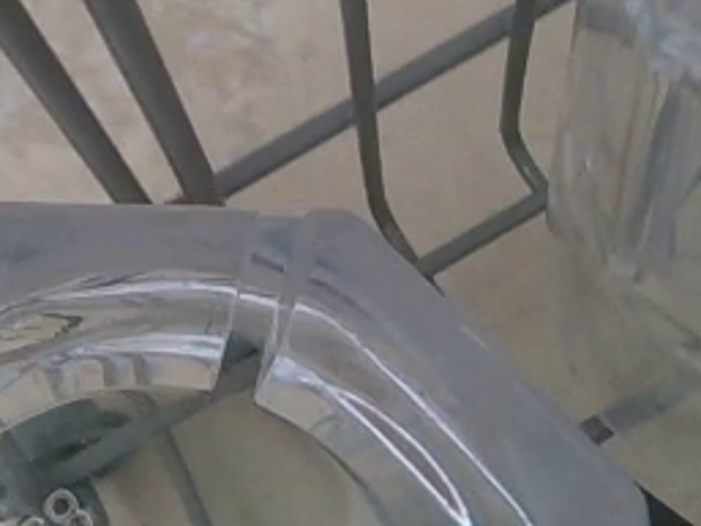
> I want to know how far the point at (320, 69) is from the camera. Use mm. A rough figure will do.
266
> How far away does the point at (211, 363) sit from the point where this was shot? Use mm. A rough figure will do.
90
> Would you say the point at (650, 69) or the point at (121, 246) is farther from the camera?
point at (650, 69)
